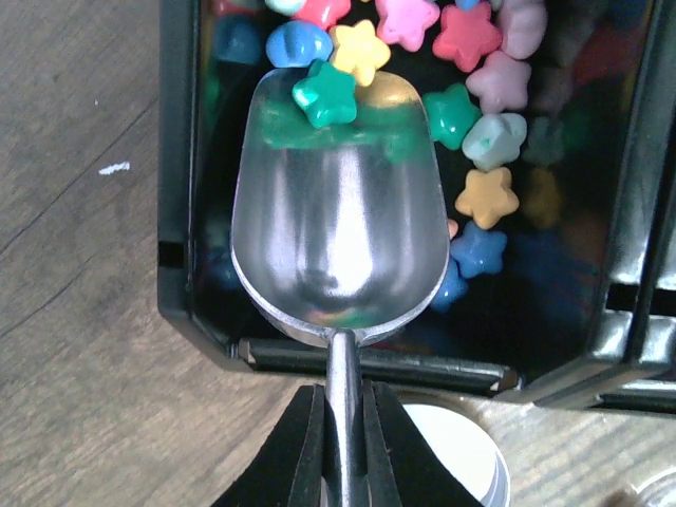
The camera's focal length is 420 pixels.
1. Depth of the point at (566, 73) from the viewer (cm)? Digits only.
12.4
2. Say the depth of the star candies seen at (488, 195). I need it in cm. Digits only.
15.7
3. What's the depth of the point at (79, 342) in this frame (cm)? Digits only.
20.1
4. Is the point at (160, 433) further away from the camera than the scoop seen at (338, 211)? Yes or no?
Yes
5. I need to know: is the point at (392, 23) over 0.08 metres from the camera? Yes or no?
Yes
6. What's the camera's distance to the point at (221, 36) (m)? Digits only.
0.110
